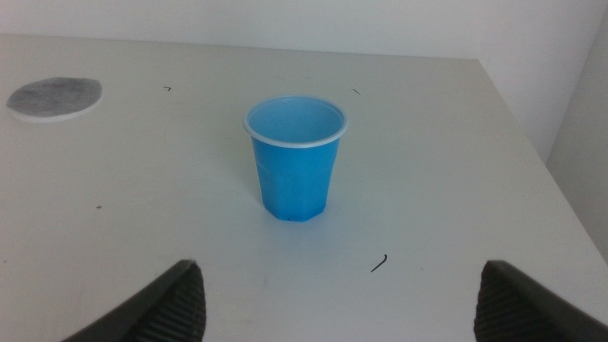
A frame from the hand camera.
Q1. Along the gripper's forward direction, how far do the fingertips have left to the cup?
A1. About 237 millimetres

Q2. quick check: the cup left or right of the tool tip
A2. Left

